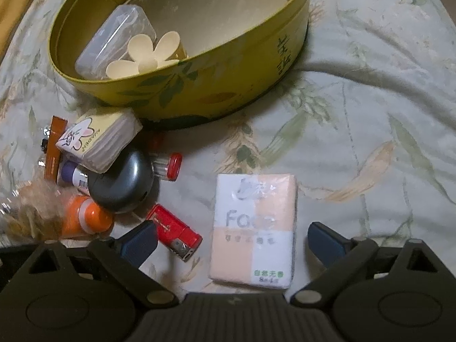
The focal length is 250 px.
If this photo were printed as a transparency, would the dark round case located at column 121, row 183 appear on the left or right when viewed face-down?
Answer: Right
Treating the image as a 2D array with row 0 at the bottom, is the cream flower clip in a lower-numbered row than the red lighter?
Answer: No
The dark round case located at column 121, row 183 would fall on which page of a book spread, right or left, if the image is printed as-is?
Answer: Left
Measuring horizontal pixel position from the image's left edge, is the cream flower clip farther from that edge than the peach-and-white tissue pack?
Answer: No
